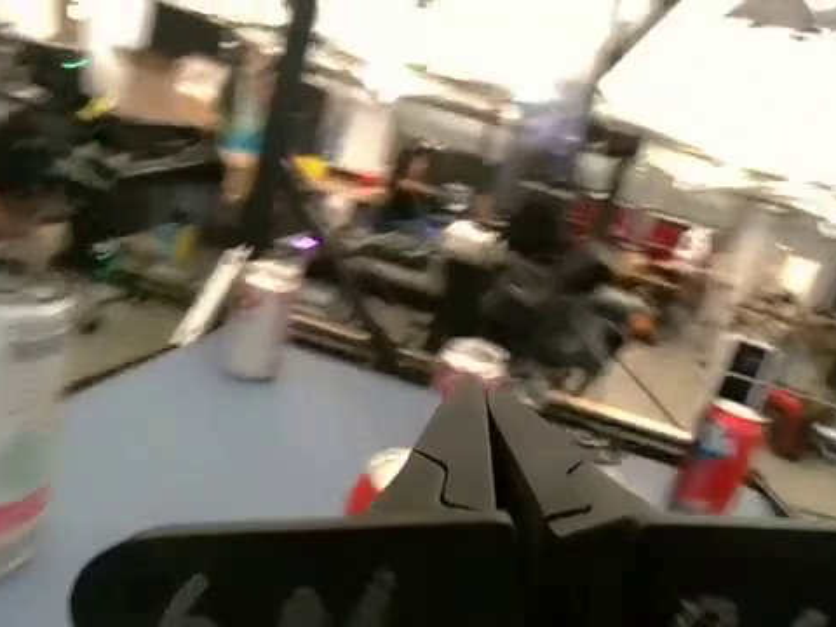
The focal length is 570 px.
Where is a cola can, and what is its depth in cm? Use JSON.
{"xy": [270, 281], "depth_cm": 59.6}
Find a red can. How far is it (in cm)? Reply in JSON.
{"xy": [730, 425], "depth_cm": 58.7}
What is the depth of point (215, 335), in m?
0.715
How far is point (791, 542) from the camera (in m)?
0.037
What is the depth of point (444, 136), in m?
3.144
